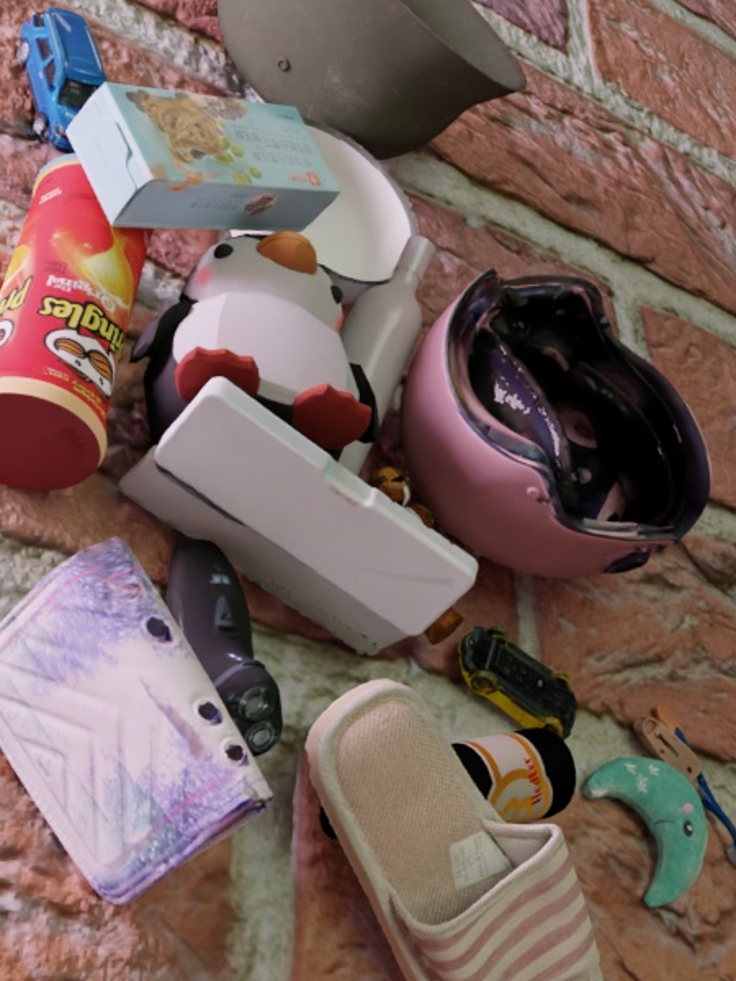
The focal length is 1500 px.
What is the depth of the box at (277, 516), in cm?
90.5
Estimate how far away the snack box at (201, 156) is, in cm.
97.9
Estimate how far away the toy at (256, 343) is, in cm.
97.4
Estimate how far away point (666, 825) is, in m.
1.044
